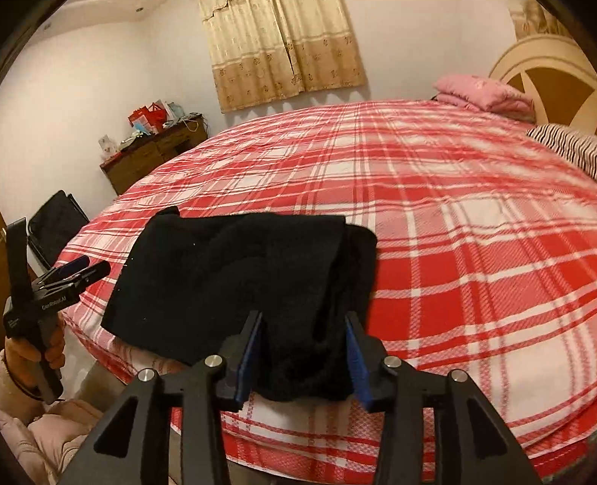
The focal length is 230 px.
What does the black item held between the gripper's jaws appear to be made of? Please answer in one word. Fabric
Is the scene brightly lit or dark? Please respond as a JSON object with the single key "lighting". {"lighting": "brightly lit"}
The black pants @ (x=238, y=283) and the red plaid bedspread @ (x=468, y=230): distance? approx. 19.4 cm
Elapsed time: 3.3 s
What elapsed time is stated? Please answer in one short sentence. The stated elapsed time is 3.3 s.
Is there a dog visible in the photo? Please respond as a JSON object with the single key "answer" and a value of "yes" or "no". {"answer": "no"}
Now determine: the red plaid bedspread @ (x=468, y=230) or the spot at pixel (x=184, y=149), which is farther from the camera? the spot at pixel (x=184, y=149)
